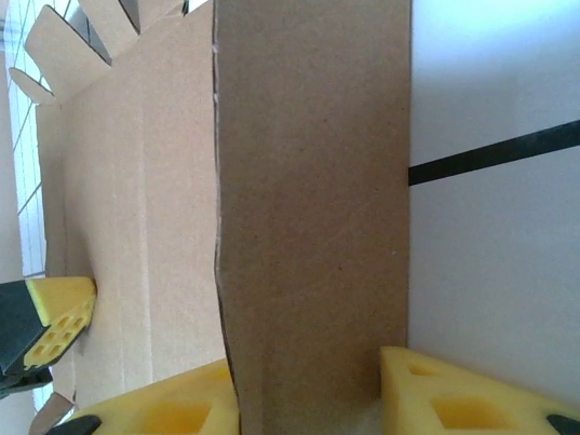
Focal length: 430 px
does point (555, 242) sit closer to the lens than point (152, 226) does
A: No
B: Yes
B
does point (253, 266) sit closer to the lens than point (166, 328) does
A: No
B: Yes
B
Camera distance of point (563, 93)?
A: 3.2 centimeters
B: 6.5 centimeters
B
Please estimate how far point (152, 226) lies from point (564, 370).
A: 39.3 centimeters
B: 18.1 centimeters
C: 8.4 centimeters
B
